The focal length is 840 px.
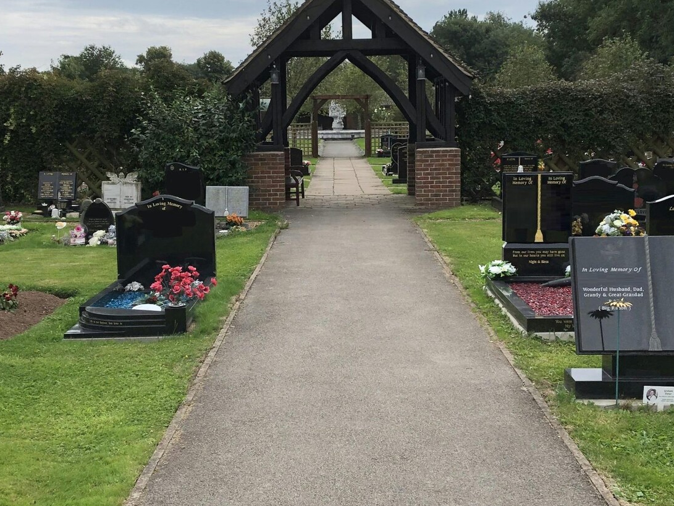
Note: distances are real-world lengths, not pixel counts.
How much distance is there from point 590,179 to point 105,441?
338 inches

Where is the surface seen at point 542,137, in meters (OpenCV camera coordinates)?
(5.67, -3.20, 22.96)

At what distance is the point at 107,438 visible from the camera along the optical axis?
20.9 ft

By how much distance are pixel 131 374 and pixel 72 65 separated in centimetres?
6685

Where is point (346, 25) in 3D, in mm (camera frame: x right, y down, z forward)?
(238, -5521, 20016)

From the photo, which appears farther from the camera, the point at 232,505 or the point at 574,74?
the point at 574,74

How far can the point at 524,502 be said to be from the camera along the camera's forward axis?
527cm

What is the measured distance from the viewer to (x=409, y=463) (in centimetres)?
589

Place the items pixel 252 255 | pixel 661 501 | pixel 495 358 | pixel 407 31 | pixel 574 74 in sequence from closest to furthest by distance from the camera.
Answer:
pixel 661 501 < pixel 495 358 < pixel 252 255 < pixel 407 31 < pixel 574 74

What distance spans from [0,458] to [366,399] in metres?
2.92

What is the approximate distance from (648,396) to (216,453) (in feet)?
11.6

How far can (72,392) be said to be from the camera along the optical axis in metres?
7.53

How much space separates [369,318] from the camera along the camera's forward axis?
396 inches

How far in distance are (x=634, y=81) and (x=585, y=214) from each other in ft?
40.1

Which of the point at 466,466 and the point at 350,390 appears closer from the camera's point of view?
the point at 466,466

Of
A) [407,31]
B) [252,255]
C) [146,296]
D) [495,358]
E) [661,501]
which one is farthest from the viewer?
[407,31]

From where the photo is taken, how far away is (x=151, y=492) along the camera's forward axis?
17.9 feet

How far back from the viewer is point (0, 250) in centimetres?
1576

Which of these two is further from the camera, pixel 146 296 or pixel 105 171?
pixel 105 171

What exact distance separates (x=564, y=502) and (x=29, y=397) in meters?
4.65

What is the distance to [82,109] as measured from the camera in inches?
881

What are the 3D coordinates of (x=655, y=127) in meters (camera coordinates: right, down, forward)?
(8.76, -3.47, 22.84)

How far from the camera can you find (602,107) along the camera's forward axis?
22.7 meters
